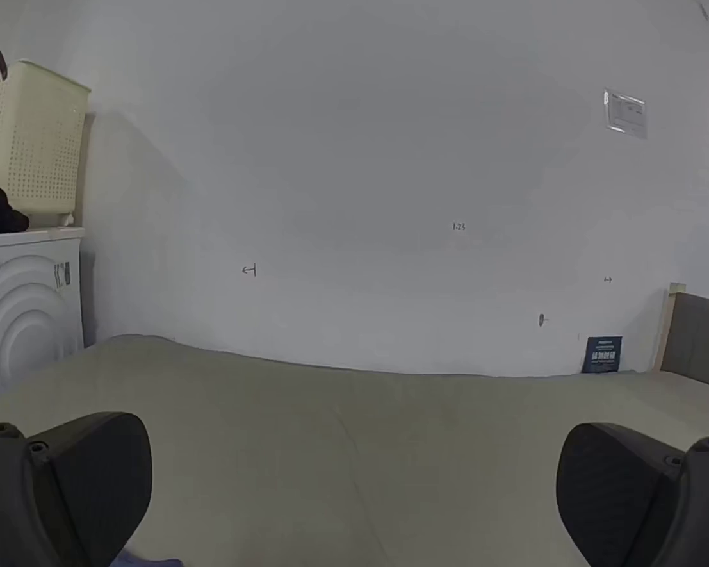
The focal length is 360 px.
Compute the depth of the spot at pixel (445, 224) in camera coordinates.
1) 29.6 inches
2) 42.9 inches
2) 42.9 inches
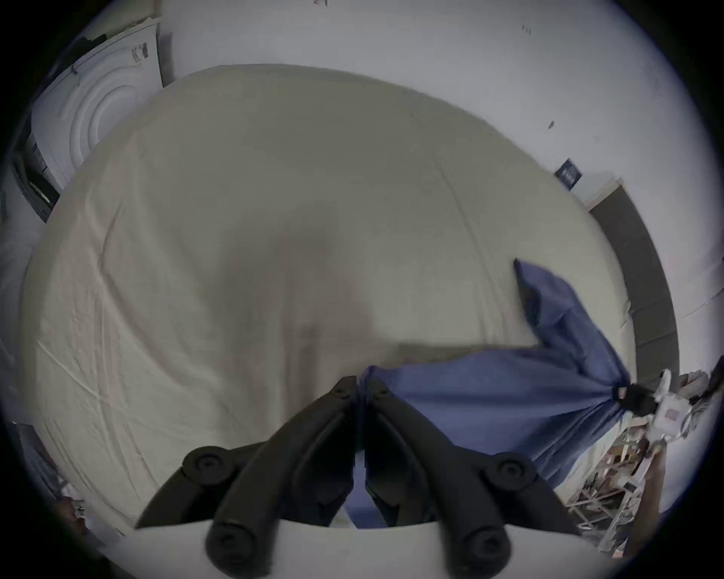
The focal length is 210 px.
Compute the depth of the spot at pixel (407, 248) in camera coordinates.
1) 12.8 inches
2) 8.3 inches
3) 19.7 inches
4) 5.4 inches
2) 8.3 inches
